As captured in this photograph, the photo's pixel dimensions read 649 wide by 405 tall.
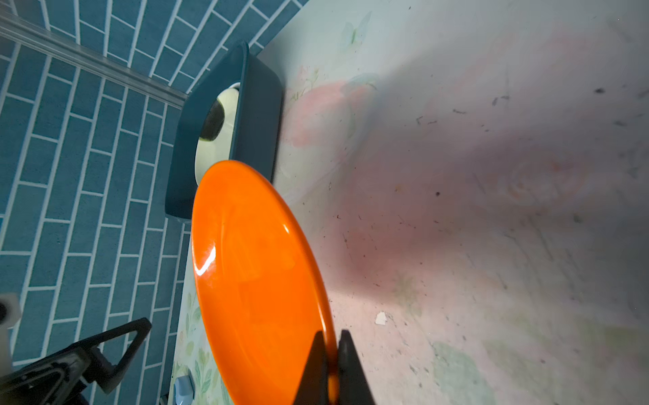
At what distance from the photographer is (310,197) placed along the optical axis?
0.915ft

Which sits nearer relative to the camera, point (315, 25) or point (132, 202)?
point (315, 25)

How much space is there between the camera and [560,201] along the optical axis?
0.13 m

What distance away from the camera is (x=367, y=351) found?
198 millimetres

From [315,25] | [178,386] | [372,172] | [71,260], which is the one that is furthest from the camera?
[71,260]

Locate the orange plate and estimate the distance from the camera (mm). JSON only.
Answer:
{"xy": [253, 280], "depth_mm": 151}

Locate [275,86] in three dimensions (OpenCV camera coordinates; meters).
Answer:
(-0.079, -0.170, 0.332)

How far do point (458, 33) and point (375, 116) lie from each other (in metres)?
0.09

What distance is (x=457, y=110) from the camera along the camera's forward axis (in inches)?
6.90

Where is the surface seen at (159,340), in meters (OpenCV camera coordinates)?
(-0.436, 0.308, 0.580)

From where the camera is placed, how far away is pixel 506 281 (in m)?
0.14

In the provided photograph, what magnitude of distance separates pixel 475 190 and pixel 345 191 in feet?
0.39

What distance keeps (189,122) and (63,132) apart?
251 mm

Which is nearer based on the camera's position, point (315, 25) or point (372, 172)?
point (372, 172)

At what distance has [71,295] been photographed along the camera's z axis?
0.48 metres

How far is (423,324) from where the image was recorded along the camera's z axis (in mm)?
171

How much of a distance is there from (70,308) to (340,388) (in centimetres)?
69.8

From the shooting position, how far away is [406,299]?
0.598 feet
